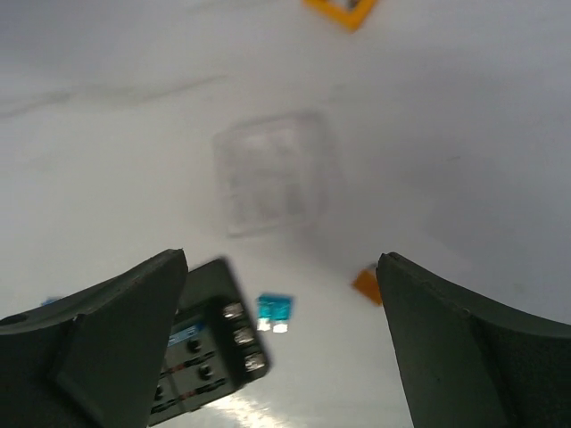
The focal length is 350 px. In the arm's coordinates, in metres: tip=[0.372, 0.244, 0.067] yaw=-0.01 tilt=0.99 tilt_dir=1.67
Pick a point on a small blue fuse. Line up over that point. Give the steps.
Small blue fuse: pixel (274, 307)
Spot straight below the gripper: (293, 257)
Error right in the picture ~ -0.011 m
Error up in the picture ~ -0.028 m
Picture right, in the arm's axes = (cos(yaw), sin(yaw)) = (cos(-0.01), sin(-0.01)) = (1.000, -0.010)
Picture up, in the arm's axes = (-sin(yaw), cos(yaw)) = (0.010, 1.000)
Move = error right * picture right + error up * picture up = -0.011 * (1.000, -0.010) + (-0.028) * (0.010, 1.000) = (-0.011, -0.028) m
New position = tip + move = (0.372, 0.244) + (-0.011, -0.028) = (0.361, 0.216) m
Length of the move = sqrt((-0.011)**2 + (-0.028)**2) = 0.030 m
Lined up before the move (within 0.02 m)? 0.030 >= 0.02, so no
